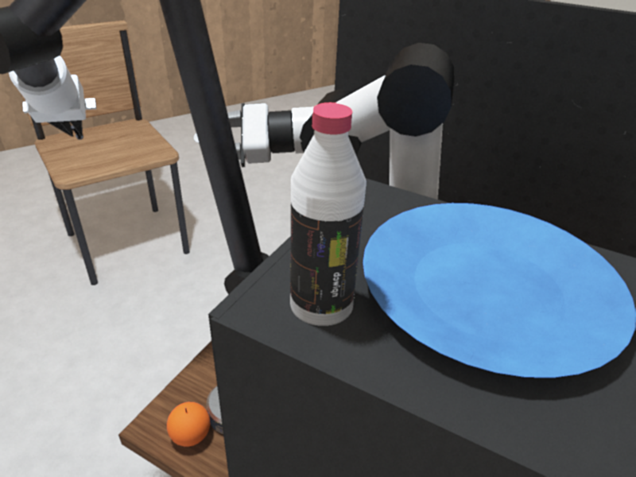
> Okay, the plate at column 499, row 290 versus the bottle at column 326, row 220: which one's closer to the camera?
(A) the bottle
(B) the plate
A
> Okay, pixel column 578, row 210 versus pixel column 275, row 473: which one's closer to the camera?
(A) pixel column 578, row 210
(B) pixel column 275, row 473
B
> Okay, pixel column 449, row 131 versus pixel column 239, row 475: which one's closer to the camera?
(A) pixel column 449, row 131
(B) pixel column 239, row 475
B
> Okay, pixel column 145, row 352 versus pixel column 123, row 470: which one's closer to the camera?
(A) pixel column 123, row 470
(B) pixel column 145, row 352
A
